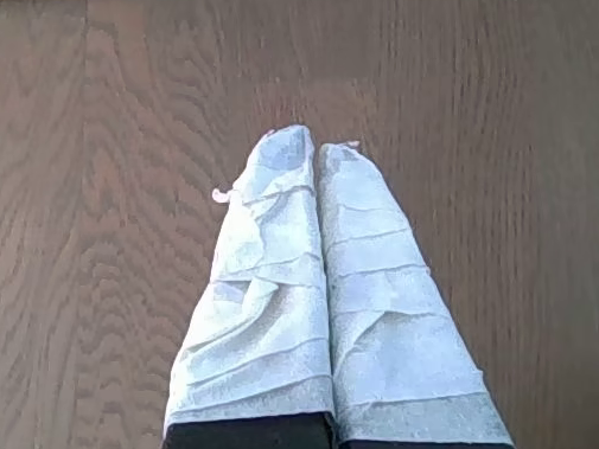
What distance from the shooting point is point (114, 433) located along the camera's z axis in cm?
62.7

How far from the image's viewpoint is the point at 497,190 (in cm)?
66.4

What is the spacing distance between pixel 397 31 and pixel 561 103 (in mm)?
153

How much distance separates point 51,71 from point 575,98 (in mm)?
461

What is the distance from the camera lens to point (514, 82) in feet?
2.23

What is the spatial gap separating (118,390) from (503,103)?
0.41 meters

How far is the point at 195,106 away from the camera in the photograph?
2.213ft

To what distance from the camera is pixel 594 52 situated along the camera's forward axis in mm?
684

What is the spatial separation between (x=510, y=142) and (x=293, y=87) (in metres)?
0.19

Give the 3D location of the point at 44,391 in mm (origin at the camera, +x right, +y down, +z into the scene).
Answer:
(-212, 139, 633)

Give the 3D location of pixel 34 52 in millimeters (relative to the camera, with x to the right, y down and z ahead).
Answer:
(-242, -157, 682)

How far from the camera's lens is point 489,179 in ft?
2.18

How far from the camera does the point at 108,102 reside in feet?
2.21

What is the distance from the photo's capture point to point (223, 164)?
2.185ft

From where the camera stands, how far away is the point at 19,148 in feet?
2.19

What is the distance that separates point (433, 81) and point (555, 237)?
0.17 m

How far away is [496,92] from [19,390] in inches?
18.79

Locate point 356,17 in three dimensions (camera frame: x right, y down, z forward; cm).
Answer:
(5.0, -18.6, 69.0)
